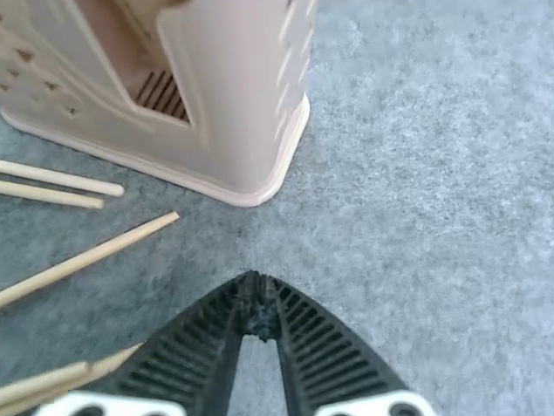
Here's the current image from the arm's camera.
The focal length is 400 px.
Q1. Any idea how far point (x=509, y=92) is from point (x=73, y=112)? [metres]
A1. 0.202 m.

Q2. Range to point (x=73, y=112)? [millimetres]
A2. 152 mm.

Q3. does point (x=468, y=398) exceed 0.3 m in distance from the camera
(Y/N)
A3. N.

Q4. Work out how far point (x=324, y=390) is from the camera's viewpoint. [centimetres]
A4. 8.3 cm.

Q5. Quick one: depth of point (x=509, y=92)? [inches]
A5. 7.9 in.

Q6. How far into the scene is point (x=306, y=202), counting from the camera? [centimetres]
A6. 17.8 cm.

